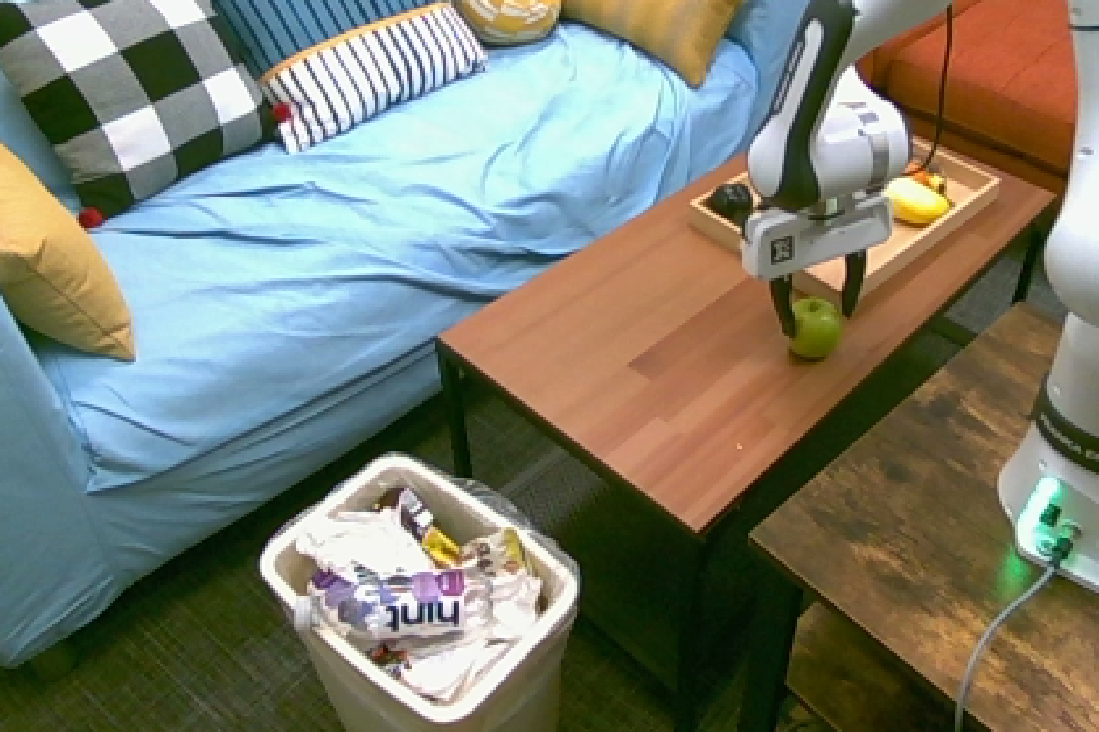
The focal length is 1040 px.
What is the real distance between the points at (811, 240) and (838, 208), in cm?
5.6
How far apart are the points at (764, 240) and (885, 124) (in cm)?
20.4
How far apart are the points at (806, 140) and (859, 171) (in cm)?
8.4
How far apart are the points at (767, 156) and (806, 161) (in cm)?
4.5
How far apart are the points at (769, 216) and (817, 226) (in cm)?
6.4
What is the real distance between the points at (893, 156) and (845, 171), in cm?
6.0
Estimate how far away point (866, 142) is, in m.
1.082
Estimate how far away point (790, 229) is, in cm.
122.3
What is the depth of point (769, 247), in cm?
121.9
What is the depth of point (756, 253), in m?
1.215
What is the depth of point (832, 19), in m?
0.965
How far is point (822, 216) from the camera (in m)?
1.224
